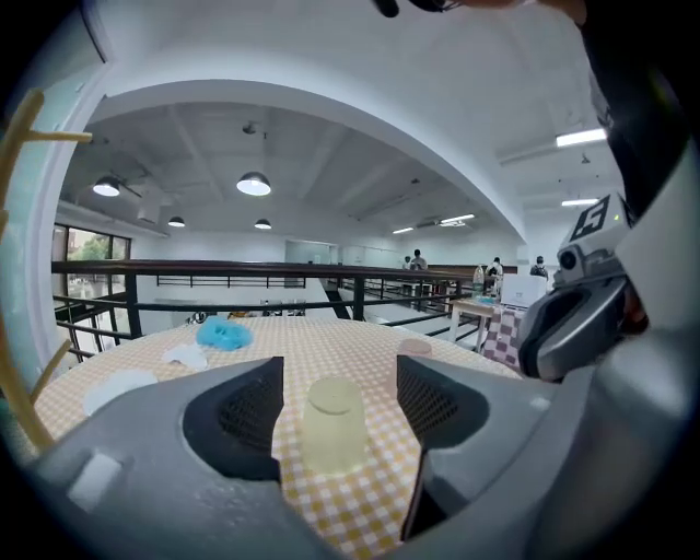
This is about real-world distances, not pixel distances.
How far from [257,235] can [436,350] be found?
22.293ft

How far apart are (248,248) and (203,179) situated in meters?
2.910

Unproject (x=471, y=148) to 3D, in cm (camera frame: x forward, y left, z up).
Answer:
(173.2, -190.1, 192.7)

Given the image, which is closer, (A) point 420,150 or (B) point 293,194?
(A) point 420,150

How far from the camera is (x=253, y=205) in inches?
206.06

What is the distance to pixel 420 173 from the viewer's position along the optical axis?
3556mm

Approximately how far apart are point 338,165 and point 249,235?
4194mm

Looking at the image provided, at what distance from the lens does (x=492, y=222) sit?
14.570ft

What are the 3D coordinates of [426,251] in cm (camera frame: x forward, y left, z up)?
(615.5, -322.9, 102.8)

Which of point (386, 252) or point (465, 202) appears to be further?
point (386, 252)

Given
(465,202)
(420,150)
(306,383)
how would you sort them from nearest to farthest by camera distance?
(306,383) → (420,150) → (465,202)

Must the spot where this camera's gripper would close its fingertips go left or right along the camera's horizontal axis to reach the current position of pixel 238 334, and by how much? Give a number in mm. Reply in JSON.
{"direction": "left", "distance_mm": 294}

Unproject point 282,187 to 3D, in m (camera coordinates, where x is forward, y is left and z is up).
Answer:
(4.872, 2.031, 2.933)

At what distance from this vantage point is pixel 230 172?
11.403ft

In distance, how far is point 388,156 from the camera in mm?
3191

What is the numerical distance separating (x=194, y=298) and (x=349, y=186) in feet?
22.518

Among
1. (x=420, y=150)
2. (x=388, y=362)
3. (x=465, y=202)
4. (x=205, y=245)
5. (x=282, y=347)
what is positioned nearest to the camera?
(x=388, y=362)

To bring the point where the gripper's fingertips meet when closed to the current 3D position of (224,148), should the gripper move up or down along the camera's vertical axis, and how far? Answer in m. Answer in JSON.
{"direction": "up", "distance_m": 2.867}

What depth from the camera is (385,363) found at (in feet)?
1.198

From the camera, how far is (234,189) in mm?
4375

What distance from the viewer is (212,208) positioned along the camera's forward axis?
4.633 m

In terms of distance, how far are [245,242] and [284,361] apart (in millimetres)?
6638

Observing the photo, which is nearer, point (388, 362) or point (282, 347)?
point (388, 362)

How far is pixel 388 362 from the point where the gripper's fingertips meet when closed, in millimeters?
318

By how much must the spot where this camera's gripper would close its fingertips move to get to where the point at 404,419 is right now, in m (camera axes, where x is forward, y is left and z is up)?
(0.089, -0.083, -0.165)

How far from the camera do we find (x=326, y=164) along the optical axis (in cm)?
373.1

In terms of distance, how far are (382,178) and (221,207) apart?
17.645ft
